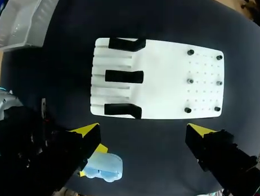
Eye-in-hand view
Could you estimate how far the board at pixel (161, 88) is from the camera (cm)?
Seen from the camera, the board at pixel (161, 88) lies at a depth of 23.2 cm.
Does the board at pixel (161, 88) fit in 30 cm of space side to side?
Yes.
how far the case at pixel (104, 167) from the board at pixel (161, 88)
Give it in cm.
distance from the case at pixel (104, 167) to the board at pixel (161, 88) is roughly 17.4 cm
